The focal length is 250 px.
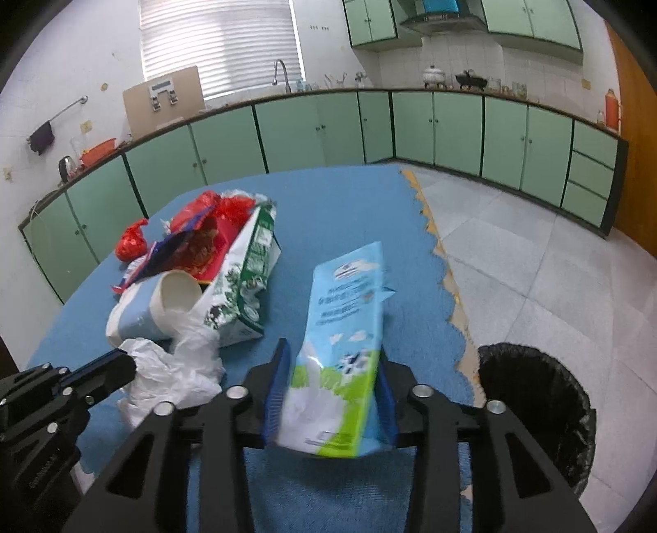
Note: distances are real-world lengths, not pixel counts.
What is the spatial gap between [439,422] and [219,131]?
67.35 inches

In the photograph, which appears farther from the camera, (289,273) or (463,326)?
(289,273)

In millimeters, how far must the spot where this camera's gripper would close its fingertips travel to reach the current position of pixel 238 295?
67

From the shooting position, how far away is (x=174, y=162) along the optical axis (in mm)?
1194

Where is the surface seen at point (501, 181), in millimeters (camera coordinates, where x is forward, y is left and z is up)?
(1558, -1388, 784)

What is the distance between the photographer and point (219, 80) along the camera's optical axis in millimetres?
1441

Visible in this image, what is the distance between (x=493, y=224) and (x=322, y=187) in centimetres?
127.4

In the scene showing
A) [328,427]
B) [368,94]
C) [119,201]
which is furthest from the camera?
[368,94]

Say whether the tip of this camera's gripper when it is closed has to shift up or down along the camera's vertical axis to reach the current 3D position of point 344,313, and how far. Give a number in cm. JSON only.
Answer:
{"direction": "up", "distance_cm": 2.0}

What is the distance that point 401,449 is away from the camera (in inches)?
3.86

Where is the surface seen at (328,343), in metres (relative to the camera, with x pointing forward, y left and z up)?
(0.114, 0.000, -0.030)

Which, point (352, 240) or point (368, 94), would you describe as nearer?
point (352, 240)

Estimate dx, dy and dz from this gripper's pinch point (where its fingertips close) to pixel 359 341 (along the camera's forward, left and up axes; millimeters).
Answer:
(-24, -12, 10)

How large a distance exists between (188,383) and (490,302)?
96.2 cm

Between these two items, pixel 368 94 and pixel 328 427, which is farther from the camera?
pixel 368 94

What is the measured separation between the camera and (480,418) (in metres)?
0.065

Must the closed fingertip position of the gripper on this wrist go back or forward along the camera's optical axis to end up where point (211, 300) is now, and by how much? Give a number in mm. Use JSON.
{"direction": "forward", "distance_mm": 22}

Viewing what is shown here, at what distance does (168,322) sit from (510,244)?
1.393 metres

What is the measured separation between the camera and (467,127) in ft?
5.046

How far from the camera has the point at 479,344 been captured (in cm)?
67.4

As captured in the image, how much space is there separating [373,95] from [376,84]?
2.758 feet

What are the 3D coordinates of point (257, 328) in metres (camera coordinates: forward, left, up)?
(0.160, 0.047, -0.032)

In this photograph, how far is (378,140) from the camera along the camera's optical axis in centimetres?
210.7

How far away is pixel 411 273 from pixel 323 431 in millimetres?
144

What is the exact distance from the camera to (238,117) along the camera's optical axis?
4.246 feet

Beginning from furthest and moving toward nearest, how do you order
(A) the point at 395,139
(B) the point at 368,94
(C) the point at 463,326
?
(A) the point at 395,139 > (B) the point at 368,94 > (C) the point at 463,326

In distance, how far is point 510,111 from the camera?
3.810ft
